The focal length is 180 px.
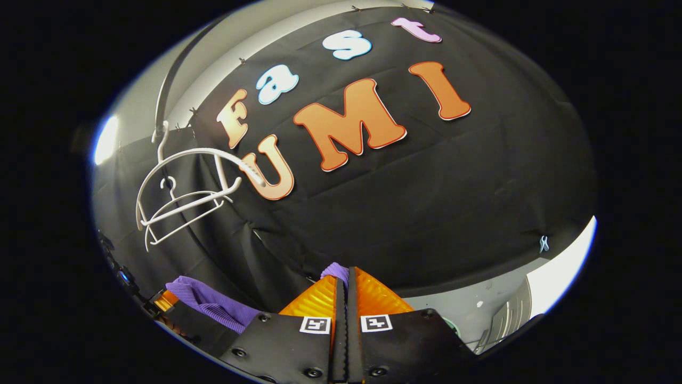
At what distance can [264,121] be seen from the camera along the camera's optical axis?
67.2cm

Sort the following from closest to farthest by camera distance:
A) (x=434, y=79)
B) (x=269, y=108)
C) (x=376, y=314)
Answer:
(x=376, y=314) → (x=434, y=79) → (x=269, y=108)

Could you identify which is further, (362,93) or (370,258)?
(370,258)

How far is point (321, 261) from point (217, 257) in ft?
2.01

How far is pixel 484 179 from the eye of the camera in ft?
1.77

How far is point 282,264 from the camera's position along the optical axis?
1.01 metres

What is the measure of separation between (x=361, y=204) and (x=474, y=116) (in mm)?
663

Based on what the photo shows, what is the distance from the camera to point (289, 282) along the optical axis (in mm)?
971

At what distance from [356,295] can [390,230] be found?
67.8 cm

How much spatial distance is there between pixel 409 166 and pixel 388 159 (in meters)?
0.09

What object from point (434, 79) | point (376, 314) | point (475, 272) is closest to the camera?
point (376, 314)

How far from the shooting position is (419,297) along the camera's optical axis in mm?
1026

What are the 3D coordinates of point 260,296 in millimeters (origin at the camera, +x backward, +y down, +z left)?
(-778, 686, 495)

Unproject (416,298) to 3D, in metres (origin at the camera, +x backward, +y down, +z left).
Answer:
(-1.026, 0.920, -0.592)

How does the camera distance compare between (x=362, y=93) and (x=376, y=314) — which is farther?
(x=362, y=93)

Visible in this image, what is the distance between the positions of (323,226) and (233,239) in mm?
553

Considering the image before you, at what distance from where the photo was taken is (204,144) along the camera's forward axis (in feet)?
2.69

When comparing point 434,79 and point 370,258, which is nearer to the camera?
point 434,79

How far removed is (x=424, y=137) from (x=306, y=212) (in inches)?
24.90

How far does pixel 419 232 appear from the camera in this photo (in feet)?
2.31

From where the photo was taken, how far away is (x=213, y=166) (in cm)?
84.5

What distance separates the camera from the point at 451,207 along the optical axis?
2.052ft

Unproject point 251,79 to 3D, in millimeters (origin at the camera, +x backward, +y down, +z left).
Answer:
(-628, -732, 500)
